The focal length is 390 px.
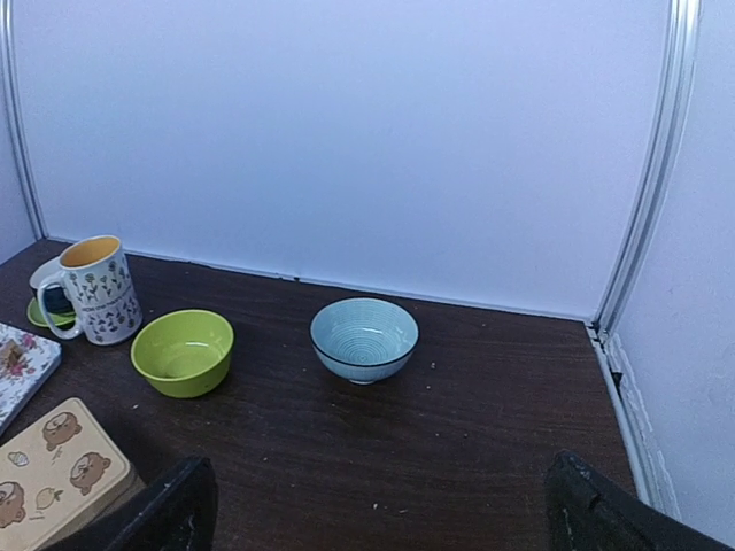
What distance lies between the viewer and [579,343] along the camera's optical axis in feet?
1.548

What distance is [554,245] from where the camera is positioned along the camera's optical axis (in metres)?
0.501

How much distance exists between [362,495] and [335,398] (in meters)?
0.115

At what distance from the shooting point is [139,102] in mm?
516

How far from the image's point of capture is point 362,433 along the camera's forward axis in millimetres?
348

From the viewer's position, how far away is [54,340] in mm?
410

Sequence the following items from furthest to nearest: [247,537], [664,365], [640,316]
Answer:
[640,316], [664,365], [247,537]

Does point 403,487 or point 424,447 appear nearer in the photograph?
point 403,487

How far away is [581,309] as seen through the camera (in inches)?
21.18

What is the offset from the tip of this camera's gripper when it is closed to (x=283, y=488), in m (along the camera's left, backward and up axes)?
(0.078, -0.198, -0.128)

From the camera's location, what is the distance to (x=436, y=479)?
12.04 inches

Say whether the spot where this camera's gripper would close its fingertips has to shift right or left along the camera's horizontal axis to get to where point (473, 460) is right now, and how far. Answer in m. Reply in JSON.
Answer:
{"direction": "right", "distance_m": 0.091}

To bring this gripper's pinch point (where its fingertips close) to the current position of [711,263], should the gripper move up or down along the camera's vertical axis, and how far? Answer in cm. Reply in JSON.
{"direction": "up", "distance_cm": 6.5}

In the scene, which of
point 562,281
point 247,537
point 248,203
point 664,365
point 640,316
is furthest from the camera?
point 248,203

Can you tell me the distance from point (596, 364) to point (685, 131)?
318 mm

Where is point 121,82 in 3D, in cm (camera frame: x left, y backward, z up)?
(42.0, -50.2, 31.9)

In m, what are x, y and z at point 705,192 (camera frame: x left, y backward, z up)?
(-0.367, -0.315, 0.089)

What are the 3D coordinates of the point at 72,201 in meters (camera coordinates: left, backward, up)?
(0.632, -0.643, 0.151)

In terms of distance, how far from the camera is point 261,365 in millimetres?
419

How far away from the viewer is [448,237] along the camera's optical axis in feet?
1.738

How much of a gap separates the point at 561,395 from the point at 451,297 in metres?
0.229

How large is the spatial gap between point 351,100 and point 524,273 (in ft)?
1.103

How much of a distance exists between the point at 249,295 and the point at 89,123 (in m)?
0.465

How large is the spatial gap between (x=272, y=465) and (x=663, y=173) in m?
0.558

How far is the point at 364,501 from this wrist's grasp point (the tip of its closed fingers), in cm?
23.6

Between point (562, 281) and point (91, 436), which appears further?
point (562, 281)
